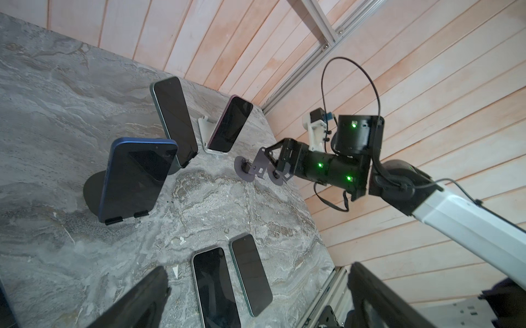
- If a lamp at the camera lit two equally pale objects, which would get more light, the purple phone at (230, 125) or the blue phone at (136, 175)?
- The blue phone
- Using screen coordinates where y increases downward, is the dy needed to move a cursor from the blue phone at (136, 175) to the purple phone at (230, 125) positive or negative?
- Negative
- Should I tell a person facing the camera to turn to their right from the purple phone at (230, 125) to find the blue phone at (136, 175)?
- Yes
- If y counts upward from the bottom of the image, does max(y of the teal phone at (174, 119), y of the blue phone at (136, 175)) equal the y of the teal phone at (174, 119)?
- Yes
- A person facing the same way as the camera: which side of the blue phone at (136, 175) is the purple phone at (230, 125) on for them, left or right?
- Right
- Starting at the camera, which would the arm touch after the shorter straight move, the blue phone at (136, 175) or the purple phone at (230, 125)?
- The blue phone
